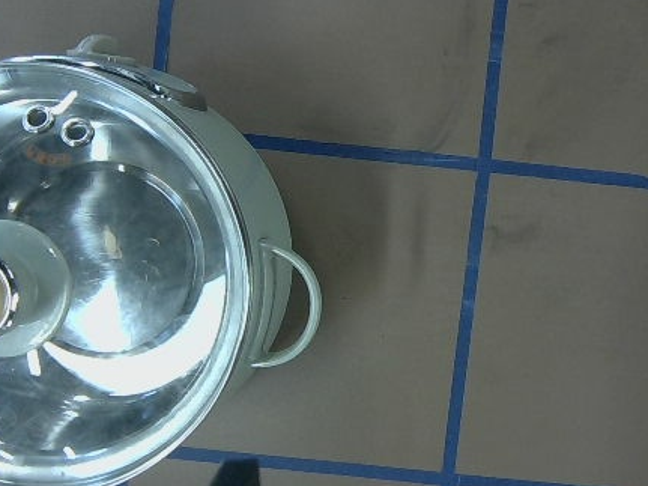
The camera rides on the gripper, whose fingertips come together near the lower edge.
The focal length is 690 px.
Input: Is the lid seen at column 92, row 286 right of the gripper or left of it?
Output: left
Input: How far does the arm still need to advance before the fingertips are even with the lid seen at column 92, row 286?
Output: 26.8 centimeters
